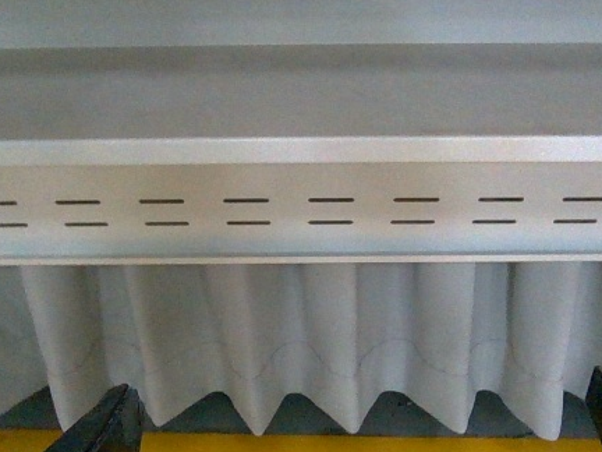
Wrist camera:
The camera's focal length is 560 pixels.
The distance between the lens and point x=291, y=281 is 72.8 cm.
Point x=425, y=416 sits 78.4 cm from the camera.
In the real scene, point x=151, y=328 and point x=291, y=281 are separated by 19.3 cm, point to point.
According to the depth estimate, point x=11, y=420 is 76.9 cm from the camera.
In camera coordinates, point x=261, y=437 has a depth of 77.6 cm.
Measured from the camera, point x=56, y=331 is 69.4 cm away.
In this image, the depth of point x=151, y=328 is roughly 71.4 cm.
